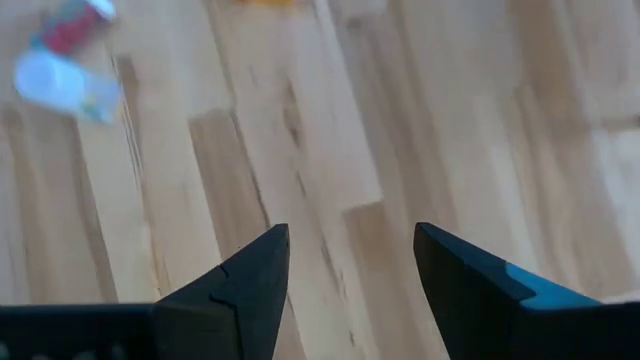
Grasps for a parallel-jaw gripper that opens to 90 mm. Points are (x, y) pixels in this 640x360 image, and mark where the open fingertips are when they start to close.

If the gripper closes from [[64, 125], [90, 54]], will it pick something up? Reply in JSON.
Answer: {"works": true}

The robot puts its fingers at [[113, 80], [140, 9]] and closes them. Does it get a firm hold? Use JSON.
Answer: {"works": false, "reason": "finger_hits_object"}

